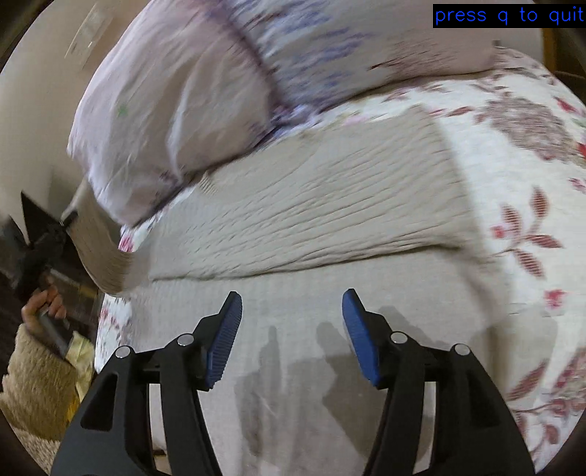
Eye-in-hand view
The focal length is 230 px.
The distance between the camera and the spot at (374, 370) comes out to 0.067 meters.
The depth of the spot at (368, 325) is 0.086 meters.
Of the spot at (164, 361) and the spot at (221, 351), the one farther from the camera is the spot at (221, 351).
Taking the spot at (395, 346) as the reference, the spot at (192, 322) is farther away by 0.145 meters.
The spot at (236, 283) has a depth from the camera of 0.213 meters.
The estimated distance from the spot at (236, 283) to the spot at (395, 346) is 0.170 meters.
